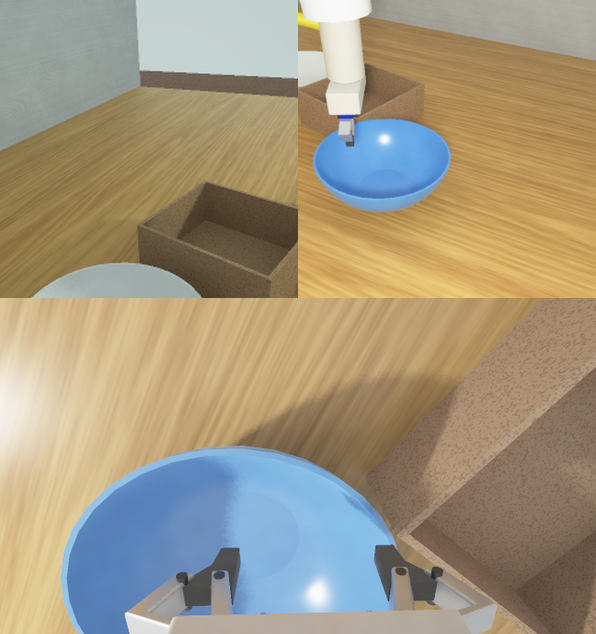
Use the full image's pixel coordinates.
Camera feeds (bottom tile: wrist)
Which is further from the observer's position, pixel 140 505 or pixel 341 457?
pixel 341 457

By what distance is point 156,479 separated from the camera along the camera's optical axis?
196 millimetres

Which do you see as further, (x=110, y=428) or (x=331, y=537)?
(x=331, y=537)

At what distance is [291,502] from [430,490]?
0.09m

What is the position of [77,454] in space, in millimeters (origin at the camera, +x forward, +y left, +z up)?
(222, 139, 7)

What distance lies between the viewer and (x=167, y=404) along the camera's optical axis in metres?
0.21

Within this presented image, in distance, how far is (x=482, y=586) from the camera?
209 millimetres

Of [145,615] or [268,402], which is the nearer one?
[145,615]

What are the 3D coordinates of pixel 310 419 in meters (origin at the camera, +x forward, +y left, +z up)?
(0.222, -0.007, 0.029)

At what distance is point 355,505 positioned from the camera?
0.20 metres

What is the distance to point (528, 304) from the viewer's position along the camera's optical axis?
0.662 feet

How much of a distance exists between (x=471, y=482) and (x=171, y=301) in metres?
0.22

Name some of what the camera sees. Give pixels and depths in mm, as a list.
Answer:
- bowl (215, 509): 240 mm
- bin (522, 488): 249 mm

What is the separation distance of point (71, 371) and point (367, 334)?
0.560 feet

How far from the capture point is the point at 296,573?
26.4 cm

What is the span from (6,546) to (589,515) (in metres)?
0.42

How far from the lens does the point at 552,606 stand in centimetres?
26.1

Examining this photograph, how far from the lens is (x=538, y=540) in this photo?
0.883 feet
